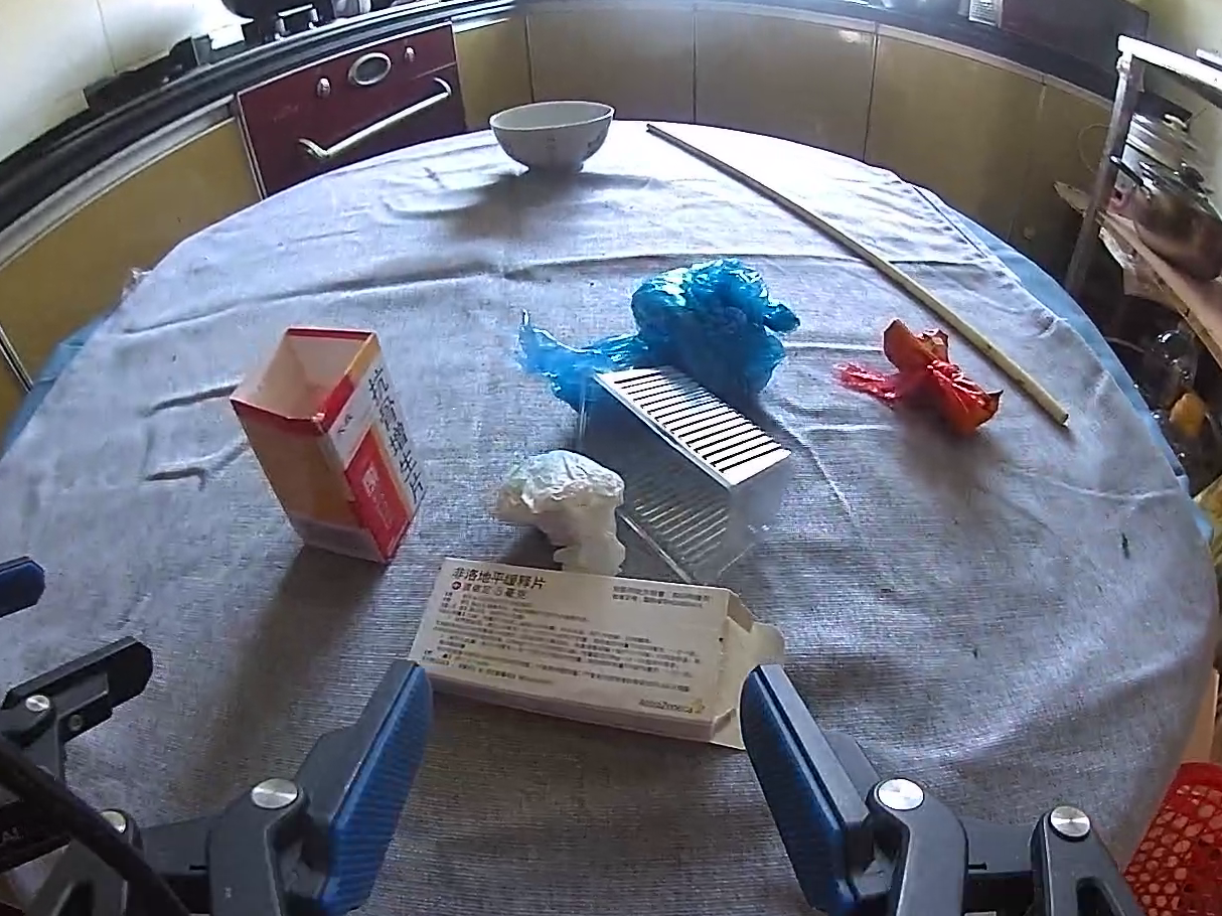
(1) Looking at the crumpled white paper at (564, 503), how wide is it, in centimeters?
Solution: around 4.3 cm
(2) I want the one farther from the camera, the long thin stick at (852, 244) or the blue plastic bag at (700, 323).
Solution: the long thin stick
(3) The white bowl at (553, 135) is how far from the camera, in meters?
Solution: around 0.470 m
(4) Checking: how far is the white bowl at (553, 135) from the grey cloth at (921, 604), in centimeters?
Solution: around 47.2 cm
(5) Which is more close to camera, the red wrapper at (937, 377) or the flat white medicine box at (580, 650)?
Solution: the flat white medicine box
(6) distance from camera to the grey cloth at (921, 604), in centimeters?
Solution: around 21.2 cm
